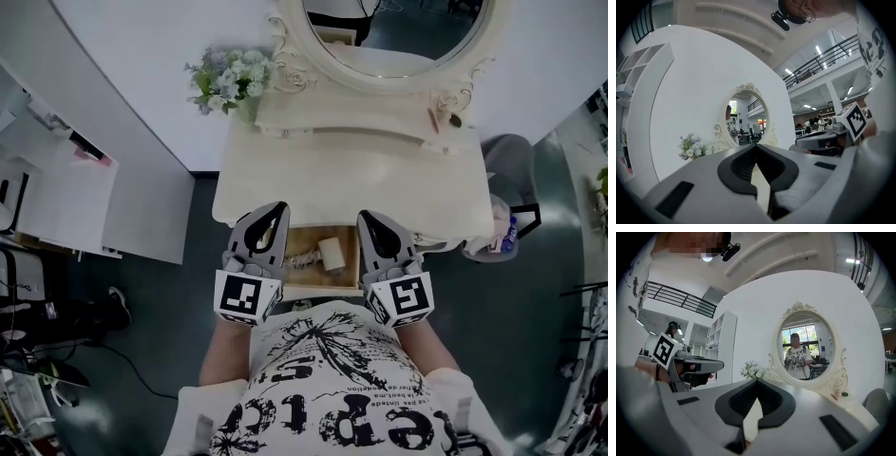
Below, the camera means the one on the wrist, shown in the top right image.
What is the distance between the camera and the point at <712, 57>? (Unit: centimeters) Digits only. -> 55.2
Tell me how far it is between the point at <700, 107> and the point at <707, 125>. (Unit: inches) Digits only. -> 6.2
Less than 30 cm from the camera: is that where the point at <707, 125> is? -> no
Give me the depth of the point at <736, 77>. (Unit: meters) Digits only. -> 0.659
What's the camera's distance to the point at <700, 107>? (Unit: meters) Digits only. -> 0.434
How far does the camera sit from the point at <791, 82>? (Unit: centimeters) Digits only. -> 308.2
